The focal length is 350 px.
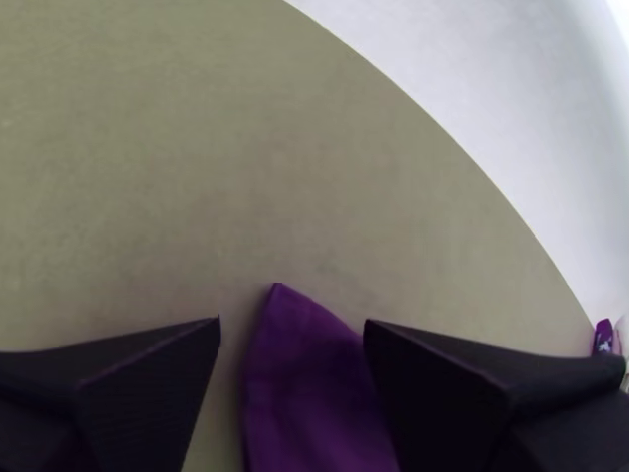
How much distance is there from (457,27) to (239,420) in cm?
30.6

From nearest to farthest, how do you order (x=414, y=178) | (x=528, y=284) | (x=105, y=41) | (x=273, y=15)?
(x=105, y=41)
(x=273, y=15)
(x=414, y=178)
(x=528, y=284)

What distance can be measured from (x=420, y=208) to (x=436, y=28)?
16.9 cm

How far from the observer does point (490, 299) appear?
0.763 ft

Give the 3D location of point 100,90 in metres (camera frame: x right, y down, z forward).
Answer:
(-0.082, -0.057, 0.107)

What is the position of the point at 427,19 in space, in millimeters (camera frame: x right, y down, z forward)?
(96, -178, 234)

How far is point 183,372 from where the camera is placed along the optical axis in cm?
7.3

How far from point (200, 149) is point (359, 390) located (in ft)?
0.382

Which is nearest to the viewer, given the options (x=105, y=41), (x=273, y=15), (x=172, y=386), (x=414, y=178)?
(x=172, y=386)

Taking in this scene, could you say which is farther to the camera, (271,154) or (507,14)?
(507,14)

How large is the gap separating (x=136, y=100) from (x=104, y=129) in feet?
0.059

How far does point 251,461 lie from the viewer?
4.34 inches

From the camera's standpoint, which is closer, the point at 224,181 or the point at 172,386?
the point at 172,386

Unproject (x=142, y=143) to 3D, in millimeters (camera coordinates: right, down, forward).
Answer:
(-64, -35, 115)

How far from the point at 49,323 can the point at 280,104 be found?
0.133 meters

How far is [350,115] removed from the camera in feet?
0.583

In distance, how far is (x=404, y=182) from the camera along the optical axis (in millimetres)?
193

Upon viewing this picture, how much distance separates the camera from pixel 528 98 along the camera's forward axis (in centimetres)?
26.7

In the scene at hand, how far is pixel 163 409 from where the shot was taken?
0.062 meters

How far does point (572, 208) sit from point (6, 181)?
0.550 meters

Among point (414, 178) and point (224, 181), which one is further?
point (414, 178)

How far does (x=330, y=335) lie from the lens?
130mm

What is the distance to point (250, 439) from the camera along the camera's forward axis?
112 millimetres
